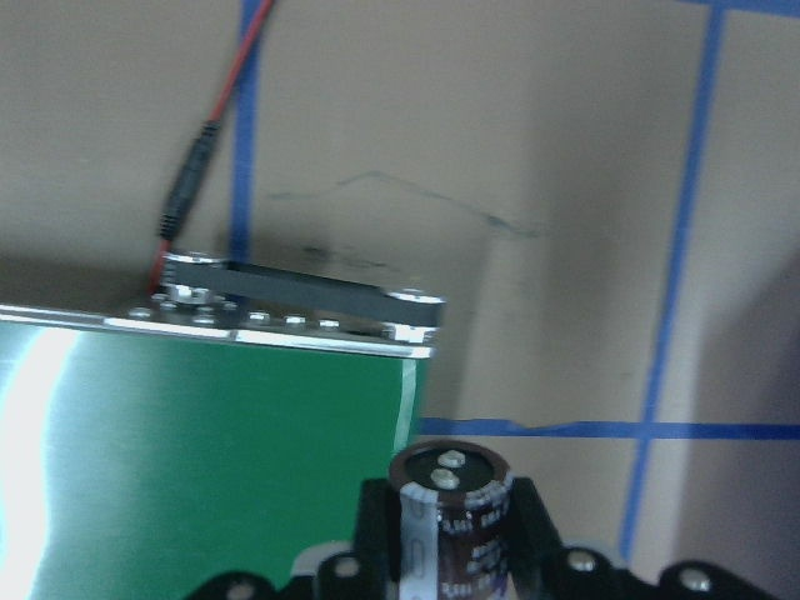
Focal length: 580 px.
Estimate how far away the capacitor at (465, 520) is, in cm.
12.8
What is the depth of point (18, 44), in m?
0.24
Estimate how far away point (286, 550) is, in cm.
23.1
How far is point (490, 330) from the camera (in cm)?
29.3
